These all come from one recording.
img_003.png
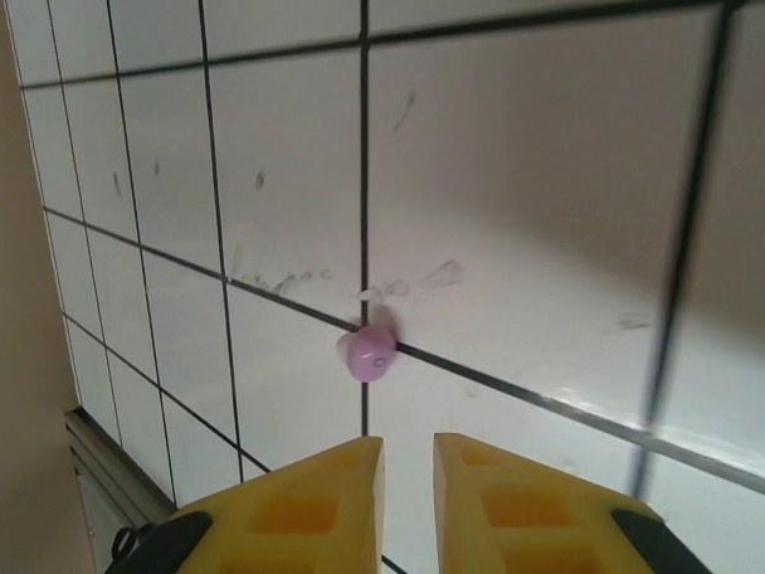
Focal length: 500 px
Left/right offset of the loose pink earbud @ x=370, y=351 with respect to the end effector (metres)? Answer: 0.012 left
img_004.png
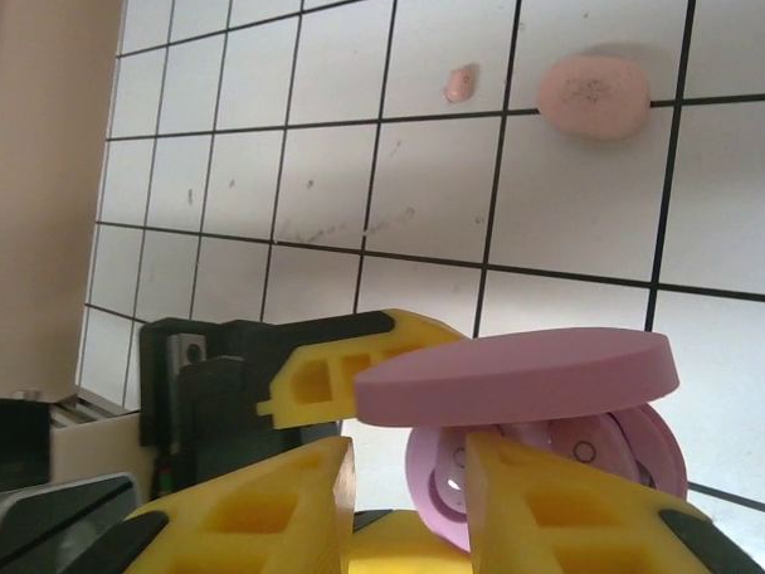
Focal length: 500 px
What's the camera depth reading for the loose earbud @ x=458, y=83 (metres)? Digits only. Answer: 0.329
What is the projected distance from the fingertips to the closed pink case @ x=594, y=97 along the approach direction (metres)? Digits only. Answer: 0.213
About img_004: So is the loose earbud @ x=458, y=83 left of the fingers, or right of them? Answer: right
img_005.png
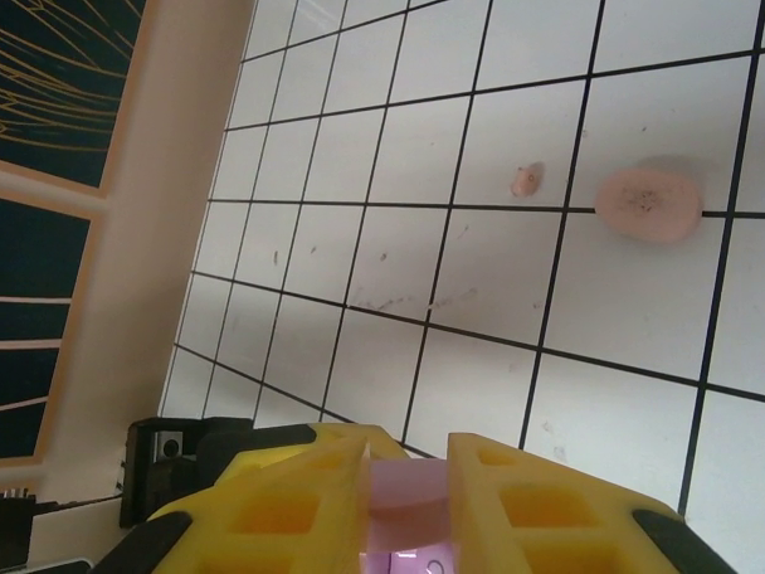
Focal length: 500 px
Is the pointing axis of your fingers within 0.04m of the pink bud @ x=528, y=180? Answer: no
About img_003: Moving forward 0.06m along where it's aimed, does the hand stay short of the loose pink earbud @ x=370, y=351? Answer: yes
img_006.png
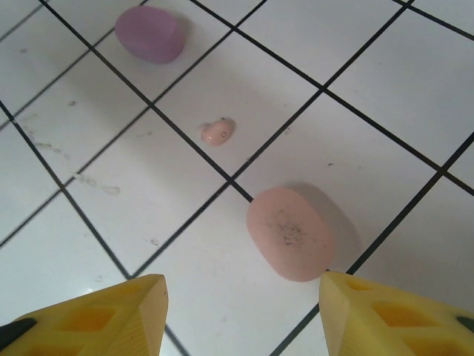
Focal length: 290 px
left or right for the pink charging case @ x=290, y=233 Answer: right
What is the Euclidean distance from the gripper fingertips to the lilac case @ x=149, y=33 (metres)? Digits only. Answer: 0.228
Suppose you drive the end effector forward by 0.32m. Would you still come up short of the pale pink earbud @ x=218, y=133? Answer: no
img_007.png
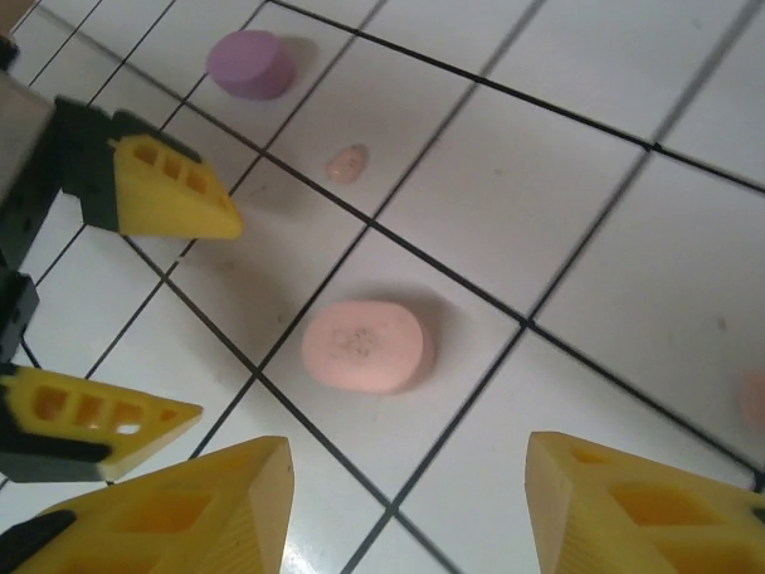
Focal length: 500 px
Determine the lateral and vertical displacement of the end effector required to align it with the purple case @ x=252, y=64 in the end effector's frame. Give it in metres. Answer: 0.096 left, 0.053 up
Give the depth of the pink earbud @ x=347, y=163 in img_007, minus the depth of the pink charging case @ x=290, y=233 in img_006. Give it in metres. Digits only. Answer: 0.107
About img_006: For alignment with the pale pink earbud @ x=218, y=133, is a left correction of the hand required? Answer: yes
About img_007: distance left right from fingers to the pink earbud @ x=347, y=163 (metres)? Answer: 0.031 left
